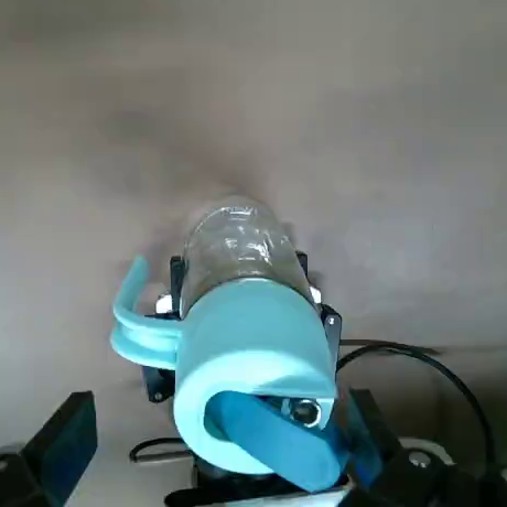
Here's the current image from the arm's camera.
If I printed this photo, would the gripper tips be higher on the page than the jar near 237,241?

no

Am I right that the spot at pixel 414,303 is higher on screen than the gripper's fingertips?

yes

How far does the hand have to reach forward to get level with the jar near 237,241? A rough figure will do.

8 centimetres

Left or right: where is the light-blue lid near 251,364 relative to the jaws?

right

